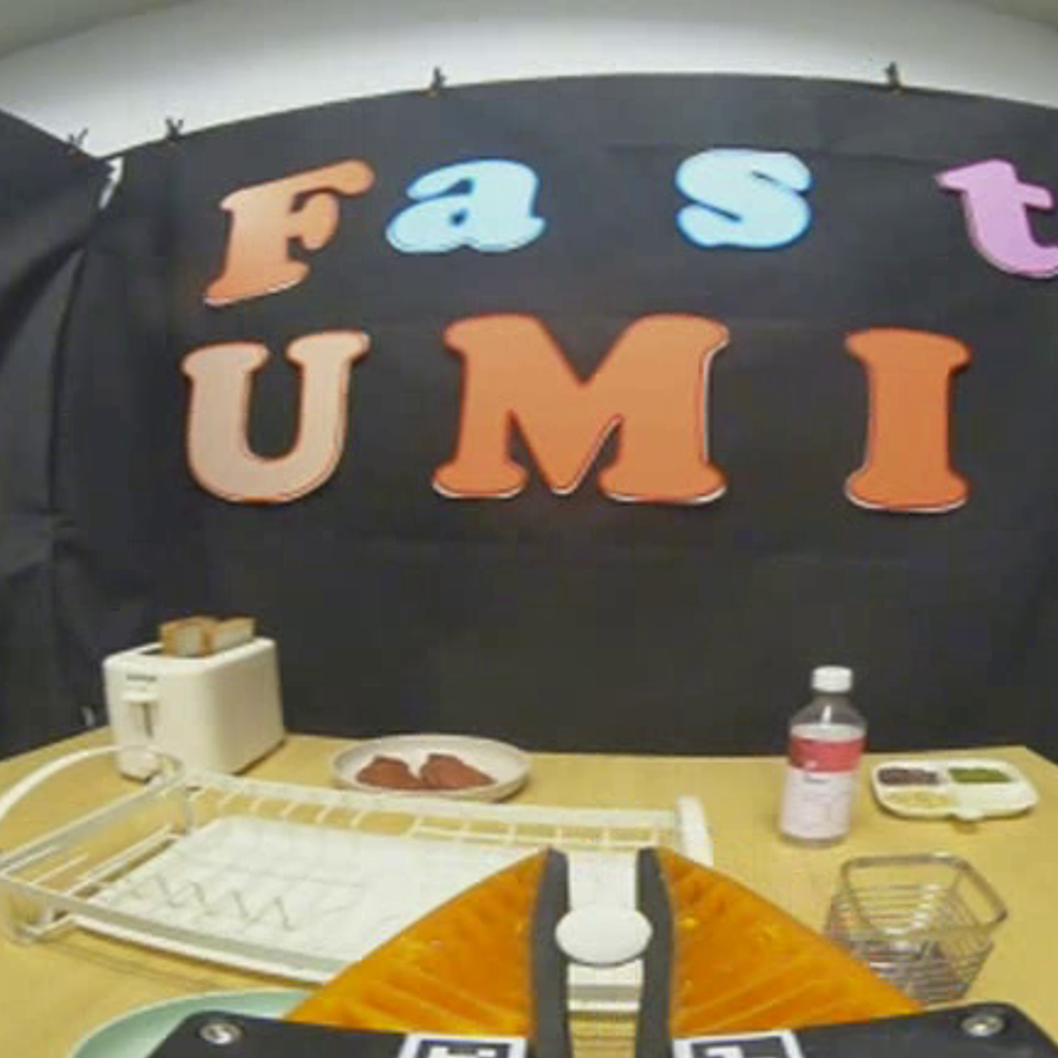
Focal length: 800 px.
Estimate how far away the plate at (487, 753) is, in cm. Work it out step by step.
Real size: about 20.5 cm
Opposite edges: (333, 761), (528, 772)
Apparent size = sqrt((528 - 333)^2 + (772 - 761)^2) = 195 px
Depth = focal length * real size / apparent size = 800 * 20.5 / 195 = 84.1 cm
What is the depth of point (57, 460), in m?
1.017
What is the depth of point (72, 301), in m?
1.040
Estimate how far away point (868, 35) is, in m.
1.106
